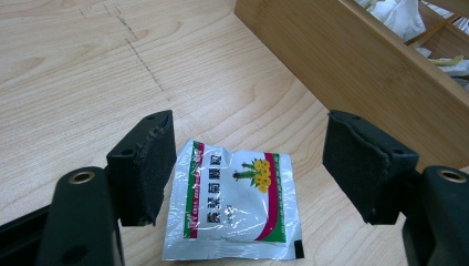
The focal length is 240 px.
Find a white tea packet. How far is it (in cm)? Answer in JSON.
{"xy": [238, 204], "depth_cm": 14.3}
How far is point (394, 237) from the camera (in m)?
0.17
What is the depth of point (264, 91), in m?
0.21
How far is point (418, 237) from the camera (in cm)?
6.4
